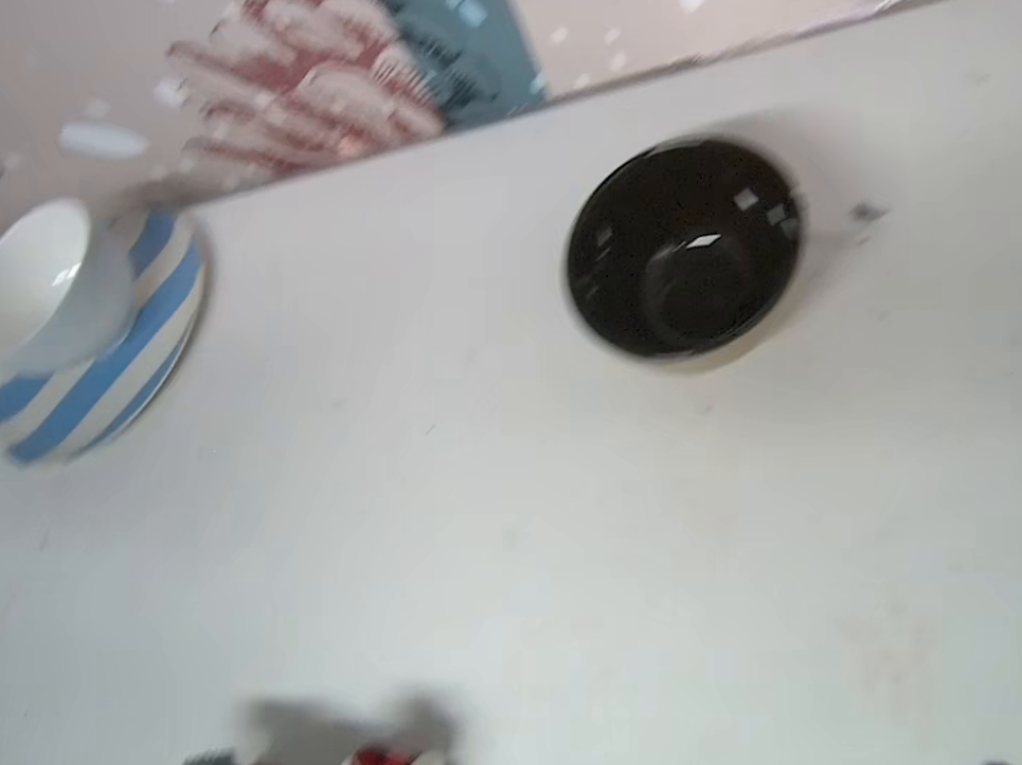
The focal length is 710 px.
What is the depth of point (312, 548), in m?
0.405
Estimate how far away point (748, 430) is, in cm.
34.4
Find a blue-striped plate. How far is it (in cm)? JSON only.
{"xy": [56, 415], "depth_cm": 52.3}
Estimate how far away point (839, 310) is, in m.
0.352
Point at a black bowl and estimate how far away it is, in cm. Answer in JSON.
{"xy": [684, 242], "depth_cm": 36.3}
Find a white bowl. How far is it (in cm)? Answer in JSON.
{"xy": [42, 278], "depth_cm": 52.1}
